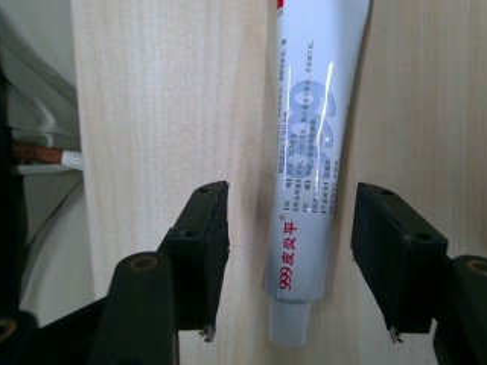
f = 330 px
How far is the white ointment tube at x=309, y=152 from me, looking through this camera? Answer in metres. Roughly 0.106 m.
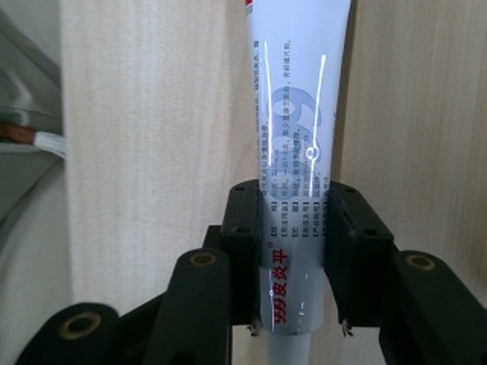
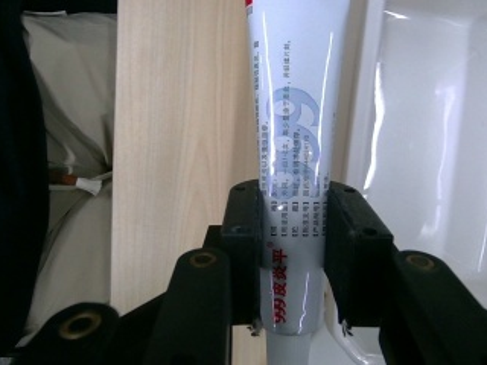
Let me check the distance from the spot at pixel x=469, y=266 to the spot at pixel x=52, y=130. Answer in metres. approx 0.415 m
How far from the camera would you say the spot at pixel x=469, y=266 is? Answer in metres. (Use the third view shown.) Looks like 0.275 m.
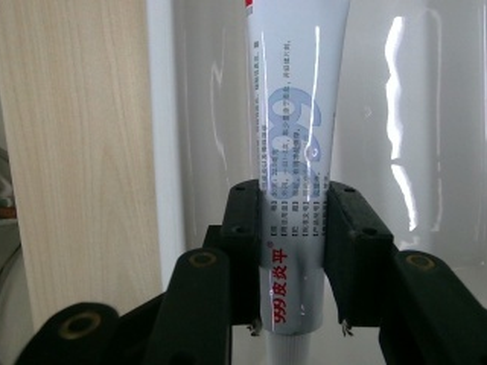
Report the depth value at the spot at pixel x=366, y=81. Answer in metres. Approximately 0.206 m.
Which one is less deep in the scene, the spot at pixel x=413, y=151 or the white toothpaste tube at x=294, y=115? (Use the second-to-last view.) The white toothpaste tube at x=294, y=115 is closer.
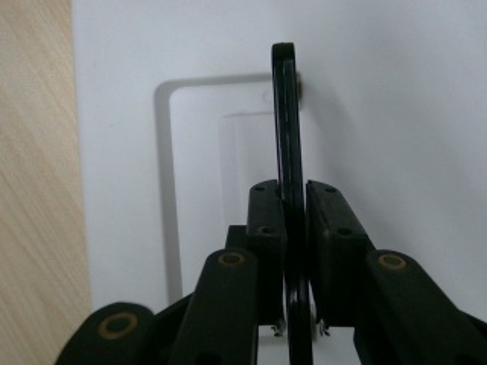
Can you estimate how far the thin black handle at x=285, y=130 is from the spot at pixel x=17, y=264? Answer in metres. approx 0.154 m
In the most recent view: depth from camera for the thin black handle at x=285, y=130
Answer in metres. About 0.090 m from the camera.
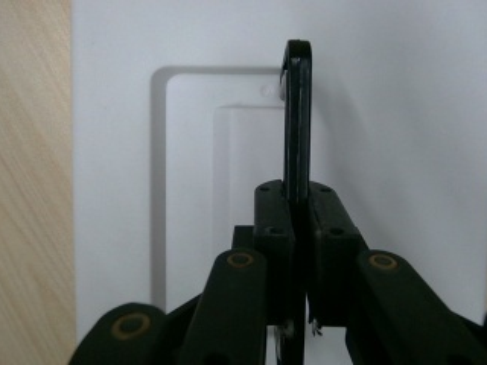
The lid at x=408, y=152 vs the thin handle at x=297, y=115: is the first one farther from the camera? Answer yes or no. Yes
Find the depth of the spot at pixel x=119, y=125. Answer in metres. 0.161 m, roughly.
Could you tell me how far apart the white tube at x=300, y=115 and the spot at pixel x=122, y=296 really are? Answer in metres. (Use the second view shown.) About 0.097 m.
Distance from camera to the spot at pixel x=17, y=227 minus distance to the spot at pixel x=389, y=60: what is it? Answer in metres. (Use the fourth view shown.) 0.129 m behind.
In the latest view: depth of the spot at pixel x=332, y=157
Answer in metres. Somewhere near 0.159 m.
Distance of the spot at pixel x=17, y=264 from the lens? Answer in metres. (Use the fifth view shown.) It's 0.166 m away.
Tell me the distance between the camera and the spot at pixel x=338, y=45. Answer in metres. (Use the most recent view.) About 0.155 m.
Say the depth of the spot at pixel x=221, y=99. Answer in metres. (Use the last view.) Somewhere near 0.159 m.
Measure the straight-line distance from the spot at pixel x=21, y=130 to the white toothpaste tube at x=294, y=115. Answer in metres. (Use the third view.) Estimated: 0.309 m.
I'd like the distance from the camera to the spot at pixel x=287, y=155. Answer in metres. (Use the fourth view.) 0.089 m from the camera.
